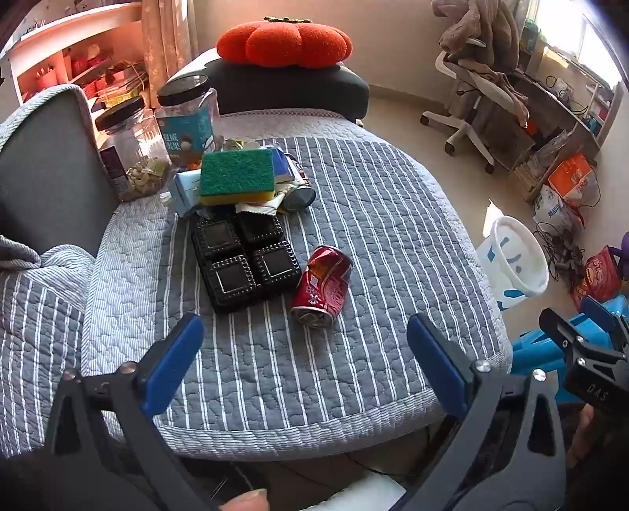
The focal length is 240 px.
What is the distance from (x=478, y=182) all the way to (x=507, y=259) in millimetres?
800

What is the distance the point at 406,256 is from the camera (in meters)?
0.347

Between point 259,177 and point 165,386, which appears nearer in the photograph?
point 165,386

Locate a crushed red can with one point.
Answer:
[323, 284]

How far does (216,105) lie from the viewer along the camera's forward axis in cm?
36.4

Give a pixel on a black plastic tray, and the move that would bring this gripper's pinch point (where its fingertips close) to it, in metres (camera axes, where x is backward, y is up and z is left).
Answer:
(244,261), offset (-0.130, 0.019, 0.065)

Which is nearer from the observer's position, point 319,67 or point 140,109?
point 140,109

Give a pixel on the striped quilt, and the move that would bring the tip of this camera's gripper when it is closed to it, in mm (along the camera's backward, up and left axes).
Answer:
(354, 220), offset (-238, 76, -79)

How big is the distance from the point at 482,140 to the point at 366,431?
6.172ft

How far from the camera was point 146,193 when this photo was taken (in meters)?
0.349

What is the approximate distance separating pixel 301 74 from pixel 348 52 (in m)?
0.164

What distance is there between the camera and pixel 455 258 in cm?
35.1

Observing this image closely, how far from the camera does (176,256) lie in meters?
0.301

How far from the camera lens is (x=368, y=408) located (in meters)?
0.221

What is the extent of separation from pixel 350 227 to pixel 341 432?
0.281m

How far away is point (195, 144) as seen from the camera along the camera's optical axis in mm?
357

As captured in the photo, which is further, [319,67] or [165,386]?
[319,67]

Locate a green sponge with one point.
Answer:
(237, 173)

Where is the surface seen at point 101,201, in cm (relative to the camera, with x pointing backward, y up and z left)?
(-28.0, 7.3, 32.0)

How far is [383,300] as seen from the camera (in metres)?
0.298

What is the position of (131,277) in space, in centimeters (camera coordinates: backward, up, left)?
(-27.3, -4.2, 23.8)
